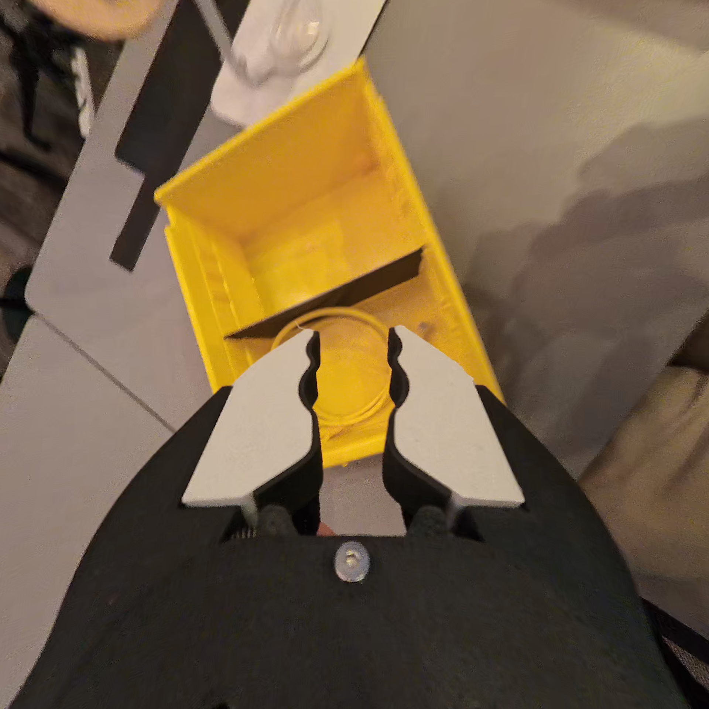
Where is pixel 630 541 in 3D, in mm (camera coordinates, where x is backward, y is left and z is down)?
(-259, -241, 163)

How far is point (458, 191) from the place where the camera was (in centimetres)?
30.1

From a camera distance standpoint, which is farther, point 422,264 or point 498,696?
point 422,264

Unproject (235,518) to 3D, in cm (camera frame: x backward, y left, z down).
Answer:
(-6.0, 2.4, 3.3)

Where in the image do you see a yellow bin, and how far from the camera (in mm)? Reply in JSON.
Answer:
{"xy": [269, 184], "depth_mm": 299}

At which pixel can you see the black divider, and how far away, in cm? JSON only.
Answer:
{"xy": [362, 288], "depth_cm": 28.0}

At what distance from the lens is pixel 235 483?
0.07 metres

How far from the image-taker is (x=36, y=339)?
1.565 feet

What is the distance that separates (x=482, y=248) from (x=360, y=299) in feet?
0.43

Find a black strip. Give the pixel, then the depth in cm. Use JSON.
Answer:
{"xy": [161, 126], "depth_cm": 40.3}

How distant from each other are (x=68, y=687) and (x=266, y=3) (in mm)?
565

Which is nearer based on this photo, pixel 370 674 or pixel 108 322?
pixel 370 674

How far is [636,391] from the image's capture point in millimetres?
260

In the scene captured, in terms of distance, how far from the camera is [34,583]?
1.567 ft

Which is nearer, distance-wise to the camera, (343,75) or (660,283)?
(343,75)

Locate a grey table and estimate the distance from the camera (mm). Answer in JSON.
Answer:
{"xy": [96, 383], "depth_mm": 440}

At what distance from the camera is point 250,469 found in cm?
6.7

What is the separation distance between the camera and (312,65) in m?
0.34

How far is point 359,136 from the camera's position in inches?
10.94

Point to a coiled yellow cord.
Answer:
(338,311)

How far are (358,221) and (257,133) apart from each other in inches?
4.80

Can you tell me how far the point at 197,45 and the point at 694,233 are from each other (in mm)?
592
